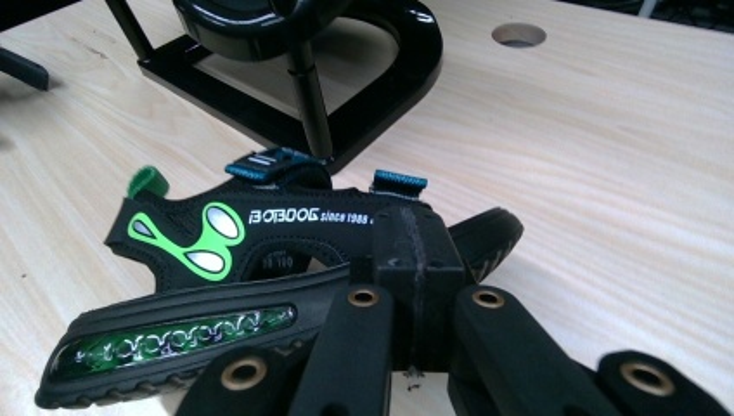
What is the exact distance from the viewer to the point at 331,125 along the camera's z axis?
270mm

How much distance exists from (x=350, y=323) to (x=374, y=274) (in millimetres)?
16

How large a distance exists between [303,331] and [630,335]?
16.2cm

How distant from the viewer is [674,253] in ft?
0.635

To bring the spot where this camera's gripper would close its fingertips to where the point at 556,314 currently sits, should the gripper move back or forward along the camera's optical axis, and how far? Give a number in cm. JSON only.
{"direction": "forward", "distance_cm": 7.0}

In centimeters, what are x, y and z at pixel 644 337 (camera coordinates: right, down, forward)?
(12.8, 5.9, 17.1)

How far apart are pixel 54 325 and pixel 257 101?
0.195 metres

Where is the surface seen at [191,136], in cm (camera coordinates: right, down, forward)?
(-13.9, -5.7, 29.8)

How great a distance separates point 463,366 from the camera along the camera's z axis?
0.237ft

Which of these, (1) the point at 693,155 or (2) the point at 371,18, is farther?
(2) the point at 371,18

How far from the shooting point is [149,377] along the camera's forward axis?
88 mm

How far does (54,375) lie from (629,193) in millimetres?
267

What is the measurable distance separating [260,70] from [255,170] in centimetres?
23.8

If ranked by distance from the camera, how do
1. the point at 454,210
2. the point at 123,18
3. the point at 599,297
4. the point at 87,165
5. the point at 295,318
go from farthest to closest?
the point at 123,18, the point at 87,165, the point at 454,210, the point at 599,297, the point at 295,318

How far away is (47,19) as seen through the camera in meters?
0.477

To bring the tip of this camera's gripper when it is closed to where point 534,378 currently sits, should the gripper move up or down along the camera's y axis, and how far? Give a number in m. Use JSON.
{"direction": "down", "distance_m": 0.017}

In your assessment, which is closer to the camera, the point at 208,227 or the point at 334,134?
the point at 208,227

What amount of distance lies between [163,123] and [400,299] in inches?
12.03

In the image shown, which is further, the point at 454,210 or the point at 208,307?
the point at 454,210

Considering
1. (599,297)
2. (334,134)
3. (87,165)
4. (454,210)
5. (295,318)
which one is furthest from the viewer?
(87,165)

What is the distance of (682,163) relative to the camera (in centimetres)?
22.7

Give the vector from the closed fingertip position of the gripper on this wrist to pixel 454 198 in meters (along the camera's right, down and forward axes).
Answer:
(0.045, -0.012, 0.119)

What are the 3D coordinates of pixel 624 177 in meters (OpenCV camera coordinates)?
(0.156, -0.018, 0.226)

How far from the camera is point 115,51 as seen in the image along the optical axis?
401 millimetres

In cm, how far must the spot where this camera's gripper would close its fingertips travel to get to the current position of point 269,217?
4.3

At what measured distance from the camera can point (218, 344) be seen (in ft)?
0.300

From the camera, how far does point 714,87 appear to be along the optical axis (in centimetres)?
26.4
